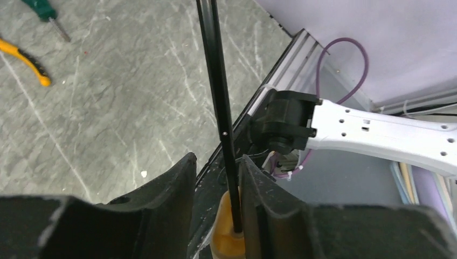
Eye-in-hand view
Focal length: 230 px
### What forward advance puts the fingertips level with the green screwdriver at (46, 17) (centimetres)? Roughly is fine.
26 cm.

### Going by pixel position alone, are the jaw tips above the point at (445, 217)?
Yes.

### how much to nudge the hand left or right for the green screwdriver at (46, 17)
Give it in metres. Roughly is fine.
Left by 0.26 m.

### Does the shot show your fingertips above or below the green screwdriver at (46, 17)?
Below.

